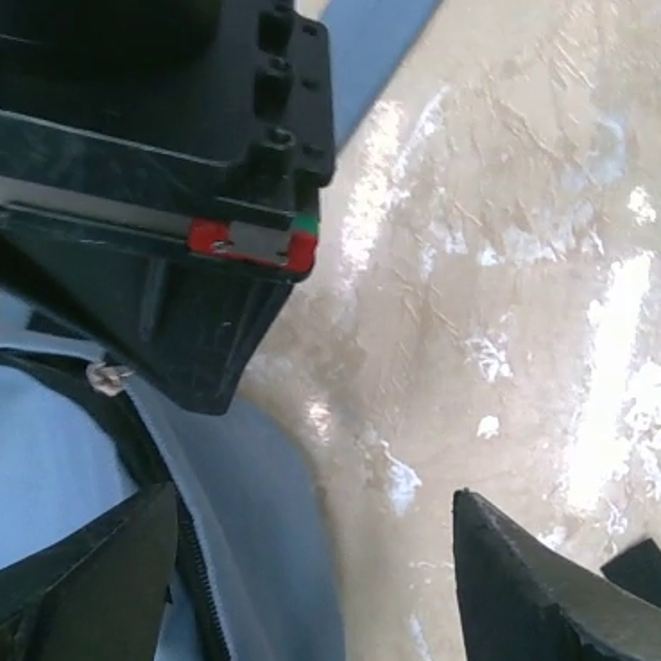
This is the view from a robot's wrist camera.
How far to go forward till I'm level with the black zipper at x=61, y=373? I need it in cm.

Looks like 6.2 centimeters.

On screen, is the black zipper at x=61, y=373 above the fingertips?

Yes.

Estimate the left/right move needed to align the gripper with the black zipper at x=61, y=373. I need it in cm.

Maybe 7.8 centimeters left.

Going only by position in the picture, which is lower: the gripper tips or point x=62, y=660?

Point x=62, y=660 is lower in the picture.

